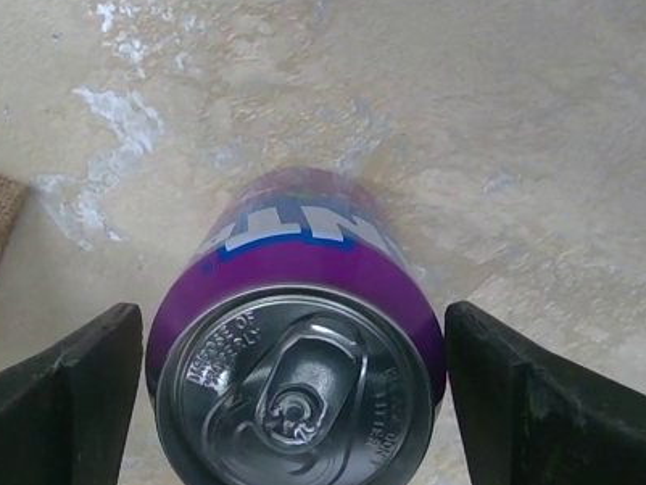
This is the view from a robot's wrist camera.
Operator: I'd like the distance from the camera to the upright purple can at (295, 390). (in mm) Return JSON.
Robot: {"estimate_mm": 122}
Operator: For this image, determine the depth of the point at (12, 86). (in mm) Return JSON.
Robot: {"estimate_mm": 217}
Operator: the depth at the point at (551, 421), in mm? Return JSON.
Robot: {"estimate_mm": 89}
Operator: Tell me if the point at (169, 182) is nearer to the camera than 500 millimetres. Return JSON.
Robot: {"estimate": true}
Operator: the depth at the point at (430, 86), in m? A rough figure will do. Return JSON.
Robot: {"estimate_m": 0.22}
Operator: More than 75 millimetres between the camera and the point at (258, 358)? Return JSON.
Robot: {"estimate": true}
